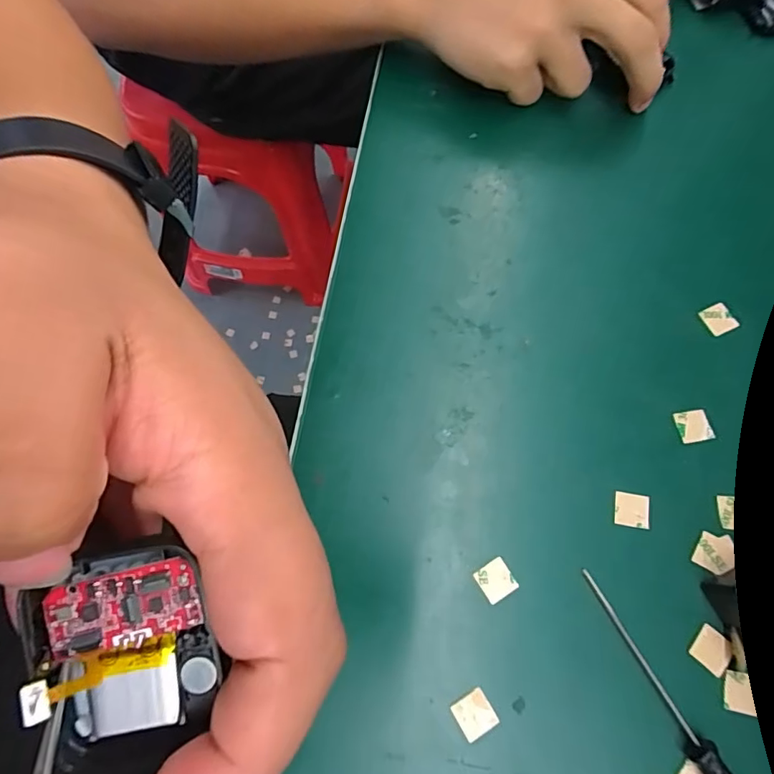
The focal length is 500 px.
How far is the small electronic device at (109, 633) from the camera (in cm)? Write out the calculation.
Edge pixels: (22, 643), (217, 644)
Physical span ≈ 4.0 cm
Span in pixels = √((217 - 22)² + (644 - 643)²) = 195 px
Depth = focal length · physical span / span in pixels = 500 · 4.0 / 195 = 10.3 cm
